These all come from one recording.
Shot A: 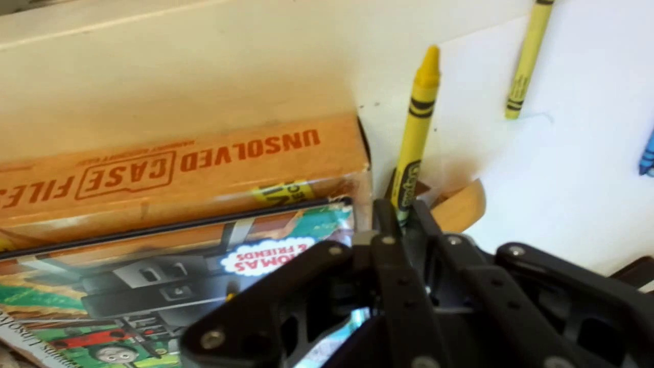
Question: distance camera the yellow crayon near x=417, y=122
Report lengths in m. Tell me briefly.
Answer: The depth is 0.128 m.

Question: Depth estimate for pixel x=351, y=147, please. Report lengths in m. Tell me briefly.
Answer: Looks like 0.195 m.

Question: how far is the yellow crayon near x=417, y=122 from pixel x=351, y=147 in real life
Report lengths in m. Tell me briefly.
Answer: It's about 0.069 m.

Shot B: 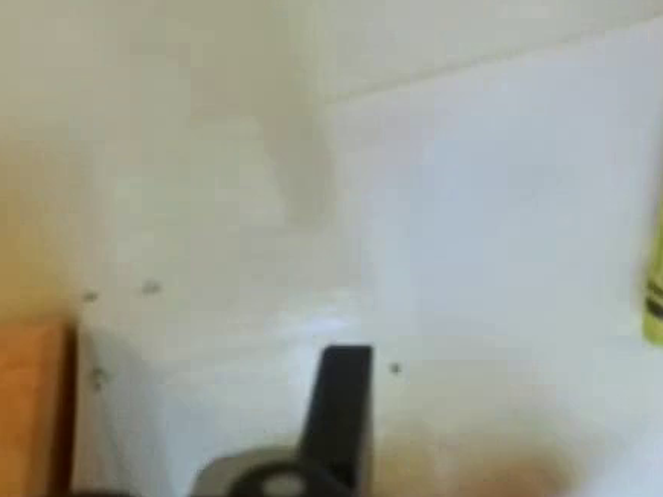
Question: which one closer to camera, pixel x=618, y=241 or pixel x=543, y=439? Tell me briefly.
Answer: Pixel x=618, y=241 is nearer.

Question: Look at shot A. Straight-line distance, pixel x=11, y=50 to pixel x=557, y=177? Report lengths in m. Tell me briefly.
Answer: Looks like 0.346 m.

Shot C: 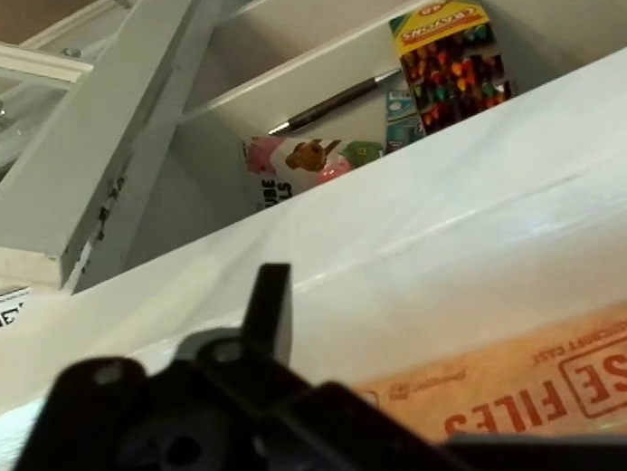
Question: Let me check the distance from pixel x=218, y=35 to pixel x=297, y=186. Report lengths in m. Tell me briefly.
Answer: They're about 0.343 m apart.

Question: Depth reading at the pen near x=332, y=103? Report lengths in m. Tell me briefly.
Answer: Approximately 0.614 m.

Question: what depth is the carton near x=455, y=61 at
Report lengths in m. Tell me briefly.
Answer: 0.493 m or so.

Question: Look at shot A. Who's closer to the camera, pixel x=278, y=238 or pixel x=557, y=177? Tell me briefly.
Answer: Pixel x=278, y=238 is closer to the camera.

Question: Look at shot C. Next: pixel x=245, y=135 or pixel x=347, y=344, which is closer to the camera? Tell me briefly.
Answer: Going with pixel x=347, y=344.

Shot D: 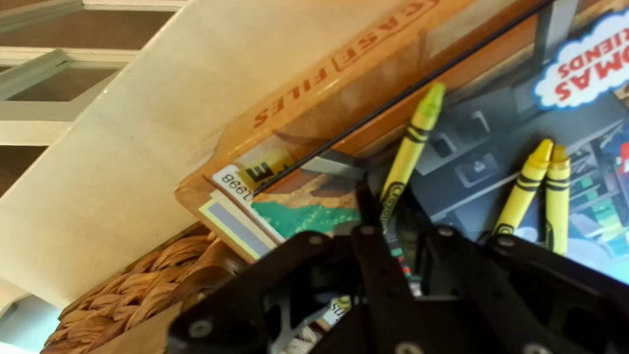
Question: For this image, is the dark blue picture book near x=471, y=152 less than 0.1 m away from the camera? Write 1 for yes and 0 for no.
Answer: 0

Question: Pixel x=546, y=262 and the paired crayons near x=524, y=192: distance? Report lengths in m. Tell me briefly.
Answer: Approximately 0.059 m.

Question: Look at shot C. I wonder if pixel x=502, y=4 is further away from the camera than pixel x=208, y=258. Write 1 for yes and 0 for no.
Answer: 1

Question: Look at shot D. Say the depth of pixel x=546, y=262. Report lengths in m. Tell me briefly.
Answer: It's 0.109 m away.

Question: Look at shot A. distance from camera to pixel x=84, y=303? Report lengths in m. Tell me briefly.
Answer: 0.216 m.

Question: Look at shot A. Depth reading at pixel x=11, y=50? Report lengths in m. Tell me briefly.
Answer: Its depth is about 0.179 m.

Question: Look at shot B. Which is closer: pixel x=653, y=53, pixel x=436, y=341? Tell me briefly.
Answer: pixel x=653, y=53

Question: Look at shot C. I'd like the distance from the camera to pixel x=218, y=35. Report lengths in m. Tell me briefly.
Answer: Roughly 0.855 m from the viewpoint.

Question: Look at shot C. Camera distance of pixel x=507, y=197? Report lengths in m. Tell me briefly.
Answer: Roughly 0.222 m from the viewpoint.

